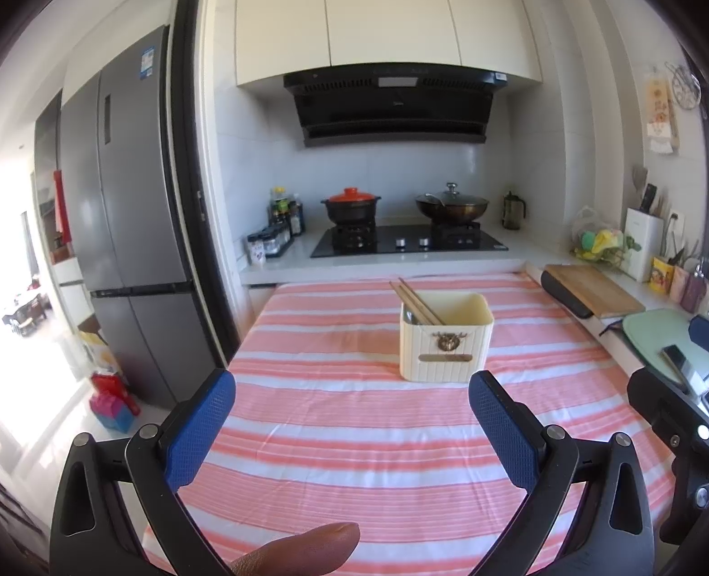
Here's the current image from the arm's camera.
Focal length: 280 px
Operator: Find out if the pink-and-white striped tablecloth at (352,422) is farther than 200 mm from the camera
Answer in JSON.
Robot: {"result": true}
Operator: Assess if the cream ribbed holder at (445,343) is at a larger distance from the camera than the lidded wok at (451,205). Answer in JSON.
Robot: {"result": false}
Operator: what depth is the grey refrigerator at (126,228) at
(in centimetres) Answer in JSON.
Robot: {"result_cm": 81.3}
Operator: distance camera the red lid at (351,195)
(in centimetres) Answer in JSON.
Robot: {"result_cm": 107.7}
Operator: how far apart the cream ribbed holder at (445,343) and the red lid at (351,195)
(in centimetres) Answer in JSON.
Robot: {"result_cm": 80.6}
